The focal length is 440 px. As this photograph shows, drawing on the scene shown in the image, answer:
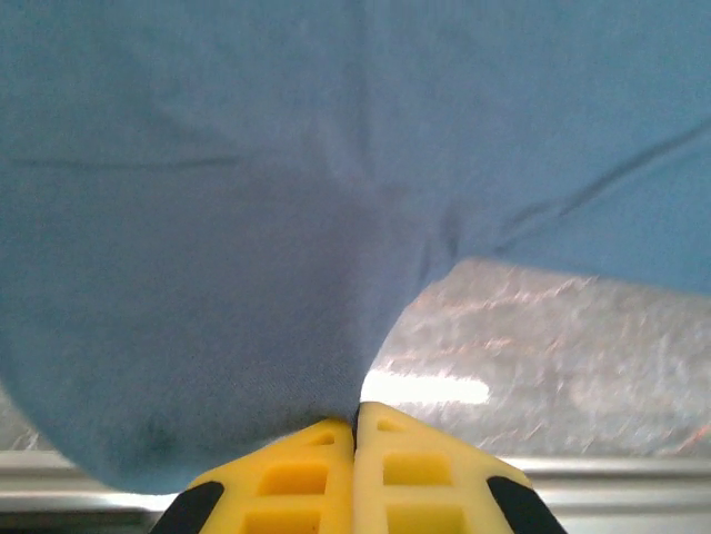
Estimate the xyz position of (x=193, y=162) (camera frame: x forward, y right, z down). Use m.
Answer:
(0.209, -0.075, -0.050)

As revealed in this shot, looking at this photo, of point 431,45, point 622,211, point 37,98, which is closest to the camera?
point 37,98

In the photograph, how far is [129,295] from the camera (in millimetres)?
211

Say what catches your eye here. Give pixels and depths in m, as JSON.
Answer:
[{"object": "t-shirt", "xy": [278, 223], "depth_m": 0.222}]

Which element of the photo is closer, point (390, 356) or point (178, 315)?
point (178, 315)

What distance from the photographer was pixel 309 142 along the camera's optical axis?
0.218 m

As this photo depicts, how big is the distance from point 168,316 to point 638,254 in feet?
0.885

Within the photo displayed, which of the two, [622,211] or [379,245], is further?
[622,211]

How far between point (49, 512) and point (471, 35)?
12.65 inches

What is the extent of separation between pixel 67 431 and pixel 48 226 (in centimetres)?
9.8

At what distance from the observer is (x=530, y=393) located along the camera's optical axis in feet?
0.847

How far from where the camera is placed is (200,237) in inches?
8.50

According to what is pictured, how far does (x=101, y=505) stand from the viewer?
0.218m

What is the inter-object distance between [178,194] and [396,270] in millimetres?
116

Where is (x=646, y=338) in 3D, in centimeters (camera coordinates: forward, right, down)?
(27.0, 18.5, 4.4)

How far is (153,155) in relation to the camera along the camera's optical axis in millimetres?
205

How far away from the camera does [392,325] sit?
0.776ft

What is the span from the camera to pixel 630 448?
278 mm
